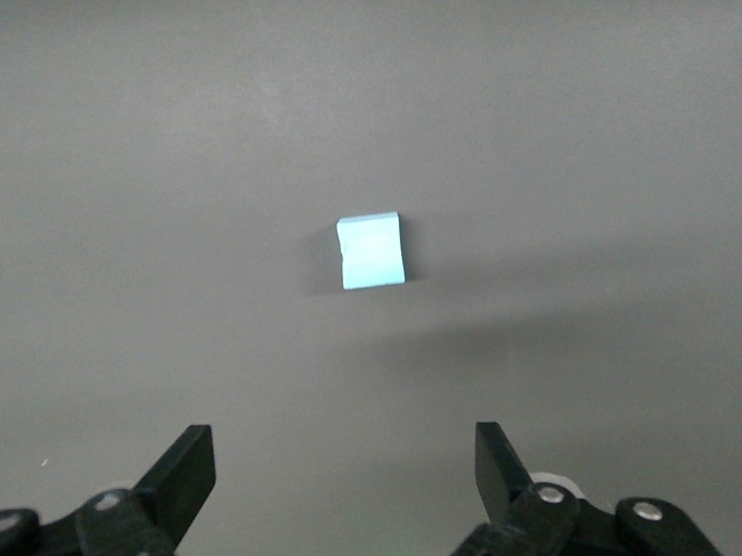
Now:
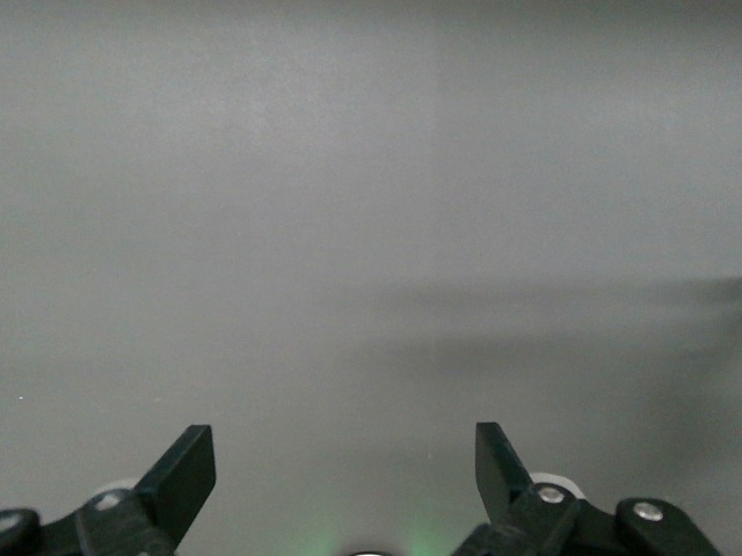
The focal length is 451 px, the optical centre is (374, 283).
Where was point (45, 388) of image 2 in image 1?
[69, 447]
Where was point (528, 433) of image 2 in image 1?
[636, 442]
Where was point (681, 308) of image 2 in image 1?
out of view
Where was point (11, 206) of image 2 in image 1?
[3, 245]
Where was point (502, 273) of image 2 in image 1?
[588, 253]
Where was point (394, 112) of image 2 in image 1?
[436, 72]
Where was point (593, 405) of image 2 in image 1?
[715, 401]
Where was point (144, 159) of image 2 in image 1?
[145, 170]
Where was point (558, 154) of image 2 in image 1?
[645, 96]
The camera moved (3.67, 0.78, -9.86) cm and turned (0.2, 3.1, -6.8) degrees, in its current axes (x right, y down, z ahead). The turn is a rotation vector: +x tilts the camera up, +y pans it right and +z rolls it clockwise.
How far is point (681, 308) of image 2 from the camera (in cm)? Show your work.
In image 1: out of view, so can't triangulate
Depth by eye ≈ 59.9 cm
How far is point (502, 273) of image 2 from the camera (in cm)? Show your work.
In image 1: (588, 253)
Lens distortion: small
Without the rotation = (588, 253) rotated by (-0.2, -3.1, 6.8) degrees = (561, 279)
Disparity in x = 561 − 502 = 59 px
Pixels from centre = 561 − 374 = 187 px
Depth = (focal length × move right − pixels from centre × move ahead) / disparity = (451 × 3.67 − 187 × (-9.86)) / 59 = (1655.17 − (-1843.82)) / 59 = 3498.99 / 59 = 59.3 cm
